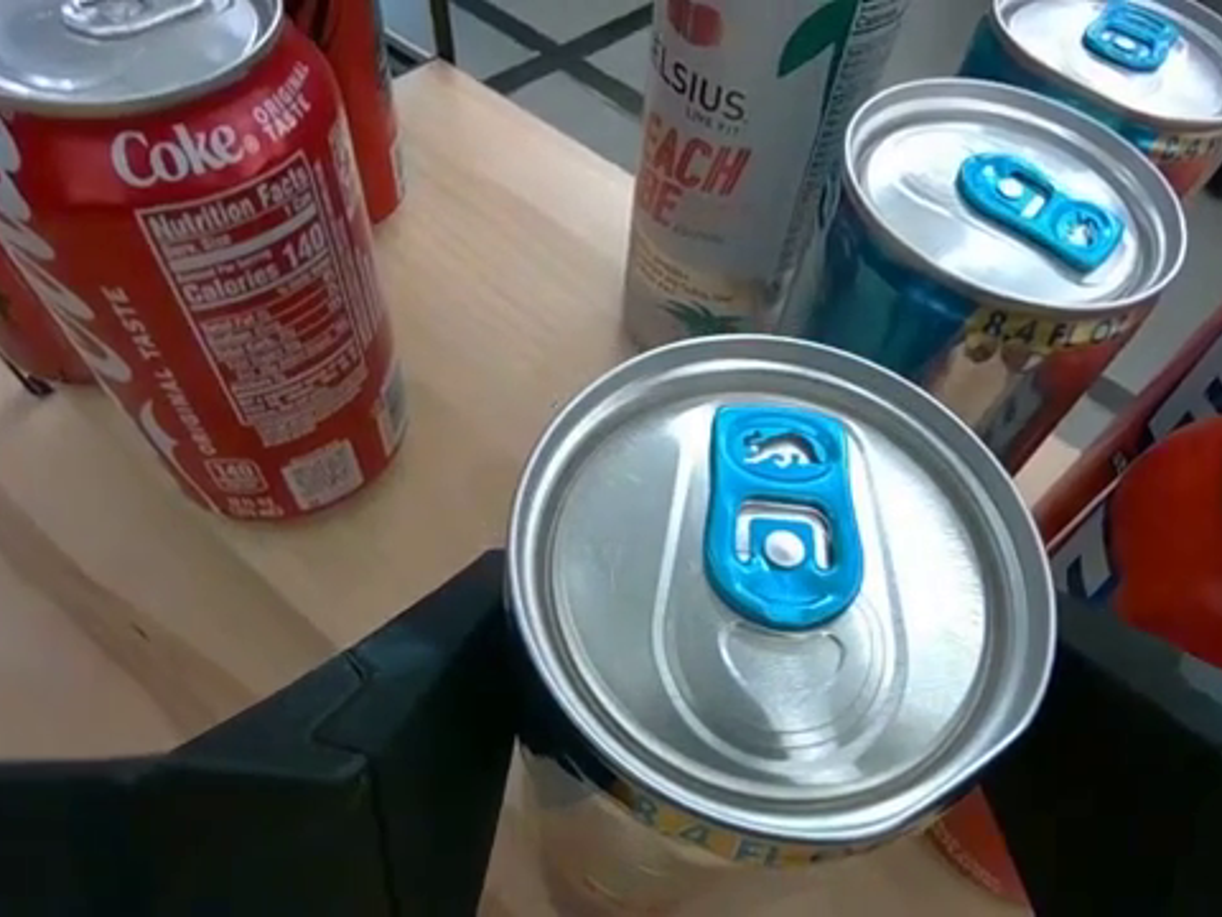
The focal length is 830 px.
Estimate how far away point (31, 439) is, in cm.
27.5
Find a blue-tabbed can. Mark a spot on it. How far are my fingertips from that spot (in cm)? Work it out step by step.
Where the fingertips would meet: at (752, 591), depth ≈ 10.9 cm
Blue-tabbed can: at (775, 599), depth ≈ 7.3 cm
Ahead = object depth - fingertip depth = 7.3 - 10.9 = -3.6 cm
Right of the fingertips ≈ -0.1 cm
Down from the fingertips ≈ -0.5 cm
Distance = sqrt(ahead^2 + right^2 + down^2) = sqrt((-3.6)^2 + (-0.1)^2 + (-0.5)^2) = 3.6 cm
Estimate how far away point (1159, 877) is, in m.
0.07
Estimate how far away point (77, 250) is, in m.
0.14
